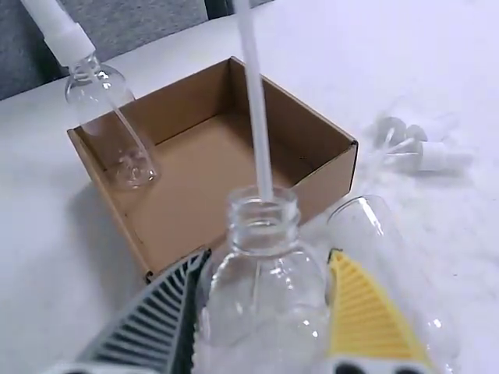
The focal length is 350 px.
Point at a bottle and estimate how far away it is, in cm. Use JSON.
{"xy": [97, 91], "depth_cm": 23.2}
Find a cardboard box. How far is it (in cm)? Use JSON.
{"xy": [195, 118], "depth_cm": 33.1}
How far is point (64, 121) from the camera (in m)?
0.365
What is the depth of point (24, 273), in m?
0.257
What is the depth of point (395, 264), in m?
0.236
